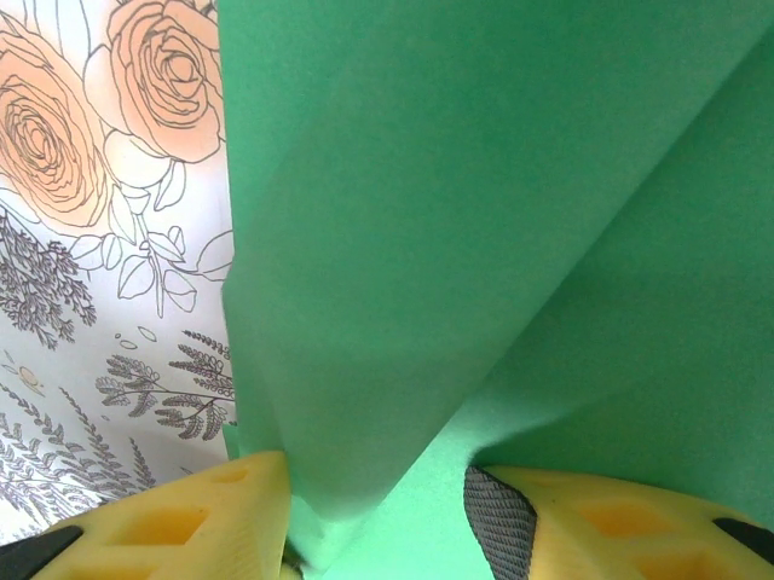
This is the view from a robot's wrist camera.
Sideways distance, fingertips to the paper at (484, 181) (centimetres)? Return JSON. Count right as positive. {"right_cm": 1.1}
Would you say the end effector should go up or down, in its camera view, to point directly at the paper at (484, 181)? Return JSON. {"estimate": "up"}
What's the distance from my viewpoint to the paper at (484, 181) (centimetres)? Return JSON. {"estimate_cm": 6.2}
